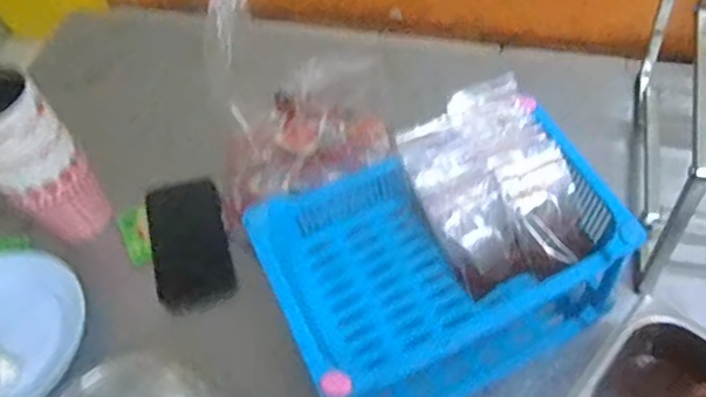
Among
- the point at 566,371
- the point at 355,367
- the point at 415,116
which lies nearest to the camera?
the point at 355,367

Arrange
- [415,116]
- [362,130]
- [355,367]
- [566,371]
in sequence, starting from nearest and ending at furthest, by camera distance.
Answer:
[355,367]
[566,371]
[362,130]
[415,116]

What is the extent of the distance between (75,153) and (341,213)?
0.327 m

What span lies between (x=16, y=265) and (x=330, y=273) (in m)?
0.410

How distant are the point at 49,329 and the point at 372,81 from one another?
2.140 ft

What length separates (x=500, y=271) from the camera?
60.2 cm

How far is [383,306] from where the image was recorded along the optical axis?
0.611 m

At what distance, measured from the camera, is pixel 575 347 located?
0.688m

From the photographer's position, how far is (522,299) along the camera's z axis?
602 millimetres

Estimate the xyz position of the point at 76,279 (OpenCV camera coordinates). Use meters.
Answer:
(-0.312, 0.093, 0.821)

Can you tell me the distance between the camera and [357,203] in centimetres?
63.2

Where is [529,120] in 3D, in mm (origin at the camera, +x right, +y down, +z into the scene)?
(174, -77, 634)

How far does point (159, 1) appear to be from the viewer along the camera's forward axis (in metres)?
2.505

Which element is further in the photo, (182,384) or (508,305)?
(182,384)

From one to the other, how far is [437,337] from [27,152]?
447 mm

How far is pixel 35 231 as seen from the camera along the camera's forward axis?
33.12 inches

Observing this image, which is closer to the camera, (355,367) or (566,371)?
(355,367)

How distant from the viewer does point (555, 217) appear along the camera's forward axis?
0.615 m

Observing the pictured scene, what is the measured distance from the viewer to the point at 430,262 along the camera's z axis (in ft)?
2.042

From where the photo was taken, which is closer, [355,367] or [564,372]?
[355,367]

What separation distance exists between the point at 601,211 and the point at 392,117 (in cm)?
66.0

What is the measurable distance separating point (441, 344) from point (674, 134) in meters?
0.466

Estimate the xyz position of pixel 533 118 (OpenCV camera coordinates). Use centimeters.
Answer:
(17.7, -7.8, 63.3)
